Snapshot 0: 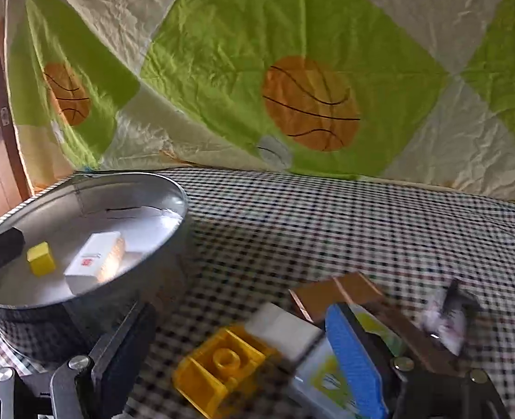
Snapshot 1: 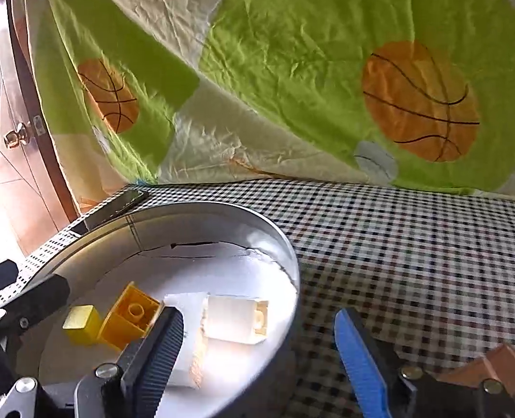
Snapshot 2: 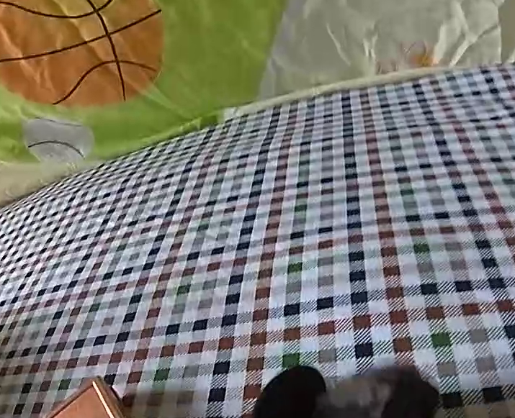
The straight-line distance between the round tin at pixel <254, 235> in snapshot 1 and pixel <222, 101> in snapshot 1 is 24.9 centimetres.
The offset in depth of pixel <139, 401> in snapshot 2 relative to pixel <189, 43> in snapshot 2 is -16.9 centimetres.
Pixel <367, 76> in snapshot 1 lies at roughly 32.2 centimetres from the camera.
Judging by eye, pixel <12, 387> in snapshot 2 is 19.4 centimetres from the camera.
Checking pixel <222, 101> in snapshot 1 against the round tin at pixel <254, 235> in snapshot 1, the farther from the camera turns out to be pixel <222, 101> in snapshot 1.
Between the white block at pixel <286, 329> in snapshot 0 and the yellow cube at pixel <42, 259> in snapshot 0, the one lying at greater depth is the yellow cube.
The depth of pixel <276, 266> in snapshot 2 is 20.0 centimetres.
